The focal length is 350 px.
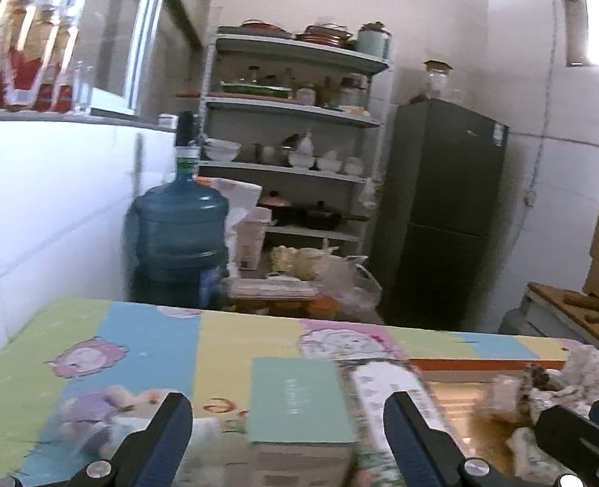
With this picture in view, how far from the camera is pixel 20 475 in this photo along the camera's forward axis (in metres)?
0.151

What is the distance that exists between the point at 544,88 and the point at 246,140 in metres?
1.910

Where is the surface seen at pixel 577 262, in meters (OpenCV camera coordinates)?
(1.425, 0.021, 1.389)

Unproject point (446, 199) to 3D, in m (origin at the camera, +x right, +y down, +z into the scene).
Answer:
(0.822, -0.273, 1.852)

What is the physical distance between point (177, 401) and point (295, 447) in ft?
0.349

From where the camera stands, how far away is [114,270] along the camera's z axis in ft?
2.504

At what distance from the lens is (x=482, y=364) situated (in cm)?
35.3

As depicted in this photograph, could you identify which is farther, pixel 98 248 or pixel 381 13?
pixel 381 13

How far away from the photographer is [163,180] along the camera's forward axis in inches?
47.66

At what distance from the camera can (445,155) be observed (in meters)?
1.779

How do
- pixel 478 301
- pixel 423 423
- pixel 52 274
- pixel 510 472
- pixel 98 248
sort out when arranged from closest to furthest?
1. pixel 423 423
2. pixel 510 472
3. pixel 52 274
4. pixel 98 248
5. pixel 478 301

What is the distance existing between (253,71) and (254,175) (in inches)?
26.51

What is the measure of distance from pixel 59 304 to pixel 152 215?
484 millimetres

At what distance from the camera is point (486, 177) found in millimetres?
1814

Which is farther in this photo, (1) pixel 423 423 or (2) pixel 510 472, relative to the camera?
(2) pixel 510 472

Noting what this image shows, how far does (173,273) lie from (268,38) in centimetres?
144.2

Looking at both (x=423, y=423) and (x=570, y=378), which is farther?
(x=570, y=378)

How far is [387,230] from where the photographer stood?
2.119 metres

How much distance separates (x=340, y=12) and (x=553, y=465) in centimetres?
251.5

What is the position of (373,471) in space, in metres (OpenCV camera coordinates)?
(0.045, 0.131, 0.170)

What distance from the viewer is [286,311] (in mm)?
994

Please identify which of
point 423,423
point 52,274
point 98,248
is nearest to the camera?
point 423,423

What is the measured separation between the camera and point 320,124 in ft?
6.962
